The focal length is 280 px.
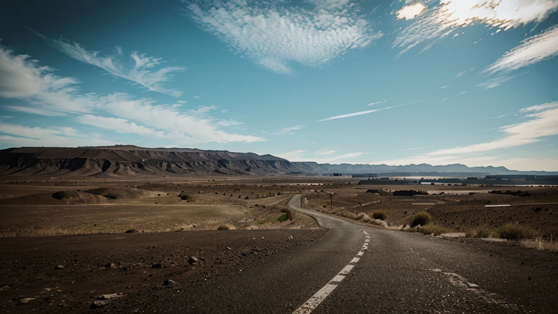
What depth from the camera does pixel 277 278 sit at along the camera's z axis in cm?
650

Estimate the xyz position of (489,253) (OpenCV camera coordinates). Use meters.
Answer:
(6.79, 3.12, 8.90)

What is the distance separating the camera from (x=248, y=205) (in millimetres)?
59906

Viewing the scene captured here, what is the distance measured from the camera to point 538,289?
17.0 feet

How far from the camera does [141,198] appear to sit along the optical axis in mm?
59125

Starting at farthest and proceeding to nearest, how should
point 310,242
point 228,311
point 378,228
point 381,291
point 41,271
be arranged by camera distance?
point 378,228, point 310,242, point 41,271, point 381,291, point 228,311

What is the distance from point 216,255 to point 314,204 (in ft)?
218

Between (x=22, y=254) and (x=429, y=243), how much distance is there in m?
16.9

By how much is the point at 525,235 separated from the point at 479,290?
34.6 ft

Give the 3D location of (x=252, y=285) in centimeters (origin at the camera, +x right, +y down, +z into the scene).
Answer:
(-57, 278, 595)

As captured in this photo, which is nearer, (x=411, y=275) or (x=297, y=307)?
(x=297, y=307)

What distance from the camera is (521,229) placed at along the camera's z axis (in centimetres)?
1289

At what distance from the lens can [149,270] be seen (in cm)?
834

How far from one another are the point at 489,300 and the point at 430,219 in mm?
40592

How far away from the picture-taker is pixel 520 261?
7562 millimetres

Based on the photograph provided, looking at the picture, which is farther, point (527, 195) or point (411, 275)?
point (527, 195)

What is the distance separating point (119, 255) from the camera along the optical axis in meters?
10.5

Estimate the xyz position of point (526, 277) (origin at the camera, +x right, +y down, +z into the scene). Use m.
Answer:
(5.36, 2.61, 5.98)

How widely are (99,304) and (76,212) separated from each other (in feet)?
113

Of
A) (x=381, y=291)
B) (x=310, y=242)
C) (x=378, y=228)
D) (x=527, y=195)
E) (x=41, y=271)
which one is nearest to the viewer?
(x=381, y=291)

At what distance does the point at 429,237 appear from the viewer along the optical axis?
1484 cm

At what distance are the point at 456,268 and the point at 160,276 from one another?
785 cm

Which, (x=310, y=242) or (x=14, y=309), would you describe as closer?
(x=14, y=309)
